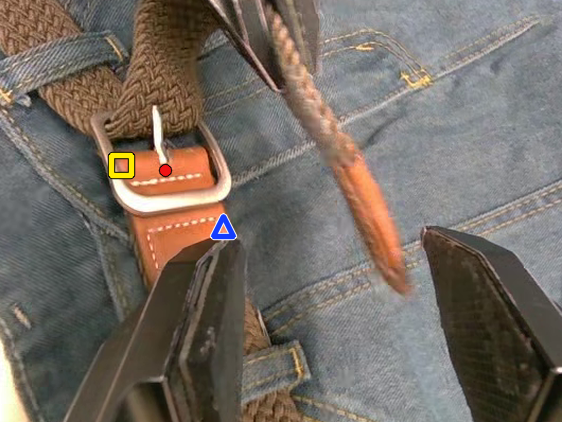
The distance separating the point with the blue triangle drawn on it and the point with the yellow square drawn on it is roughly 3.7 cm.
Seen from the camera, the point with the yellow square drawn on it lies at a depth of 13.2 cm.
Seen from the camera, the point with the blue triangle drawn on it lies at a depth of 14.1 cm.
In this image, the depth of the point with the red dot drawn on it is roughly 13.7 cm.
